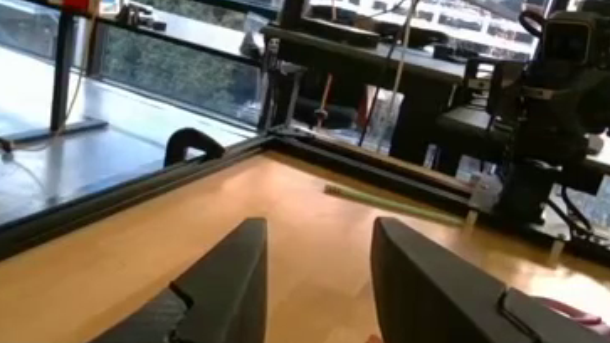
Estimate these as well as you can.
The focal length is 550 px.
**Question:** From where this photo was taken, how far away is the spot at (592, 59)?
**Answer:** About 57.4 cm.

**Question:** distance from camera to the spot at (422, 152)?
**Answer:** About 109.0 cm.

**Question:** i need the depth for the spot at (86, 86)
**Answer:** About 402.0 cm.

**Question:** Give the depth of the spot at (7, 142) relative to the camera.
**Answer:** About 270.1 cm.

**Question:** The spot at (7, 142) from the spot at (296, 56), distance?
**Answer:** About 216.0 cm.

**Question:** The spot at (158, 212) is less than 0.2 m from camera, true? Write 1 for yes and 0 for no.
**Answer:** 0

